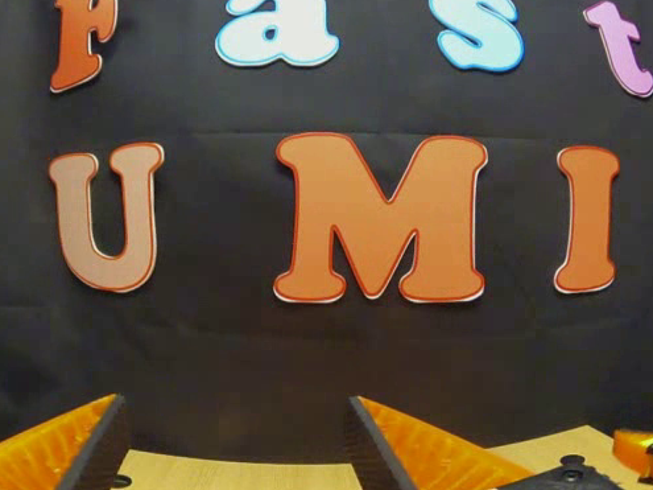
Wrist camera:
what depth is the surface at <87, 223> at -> 77.1 cm
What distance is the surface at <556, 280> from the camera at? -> 78.8 cm
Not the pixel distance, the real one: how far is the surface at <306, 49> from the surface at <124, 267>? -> 63.7 cm
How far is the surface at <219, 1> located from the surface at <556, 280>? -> 101.5 cm
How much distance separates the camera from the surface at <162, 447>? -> 74.5 cm
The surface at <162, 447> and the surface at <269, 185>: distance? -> 65.3 cm
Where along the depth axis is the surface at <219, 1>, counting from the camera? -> 80.8 cm
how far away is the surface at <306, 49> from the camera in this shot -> 79.8 cm
